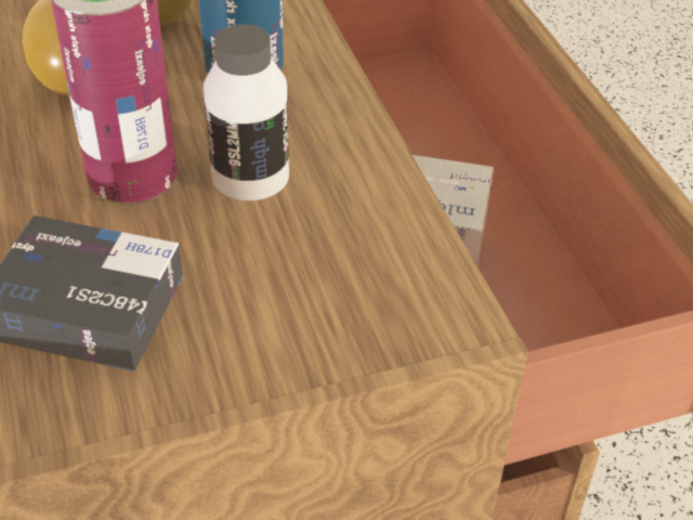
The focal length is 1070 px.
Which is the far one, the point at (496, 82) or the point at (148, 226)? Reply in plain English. The point at (496, 82) is deeper.
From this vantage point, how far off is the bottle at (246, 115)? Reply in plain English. The camera is 58.1 cm from the bottle at (246, 115).
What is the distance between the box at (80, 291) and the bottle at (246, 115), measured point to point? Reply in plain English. Close to 13.2 cm.
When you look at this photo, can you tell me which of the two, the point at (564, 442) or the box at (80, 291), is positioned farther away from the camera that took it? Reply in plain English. The point at (564, 442), I'd say.
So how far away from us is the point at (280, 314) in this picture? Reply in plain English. Around 56.2 cm.
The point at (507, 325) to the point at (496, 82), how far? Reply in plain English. It comes to 33.4 cm.
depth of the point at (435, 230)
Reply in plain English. 61.0 cm.
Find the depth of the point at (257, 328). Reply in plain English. I'd say 55.4 cm.
